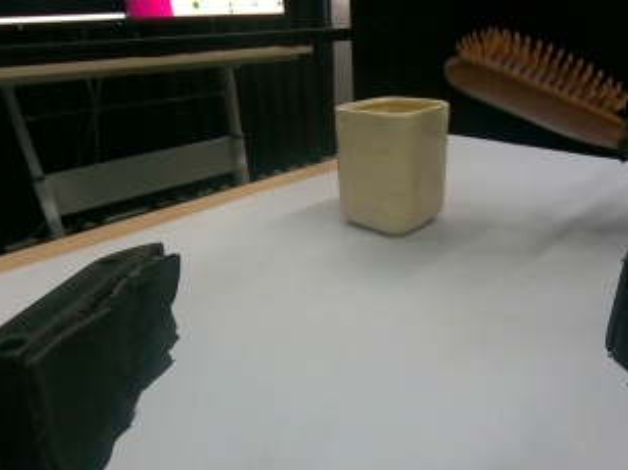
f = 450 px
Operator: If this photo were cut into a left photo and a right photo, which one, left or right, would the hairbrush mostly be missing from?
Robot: left
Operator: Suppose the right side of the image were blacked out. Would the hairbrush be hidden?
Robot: yes
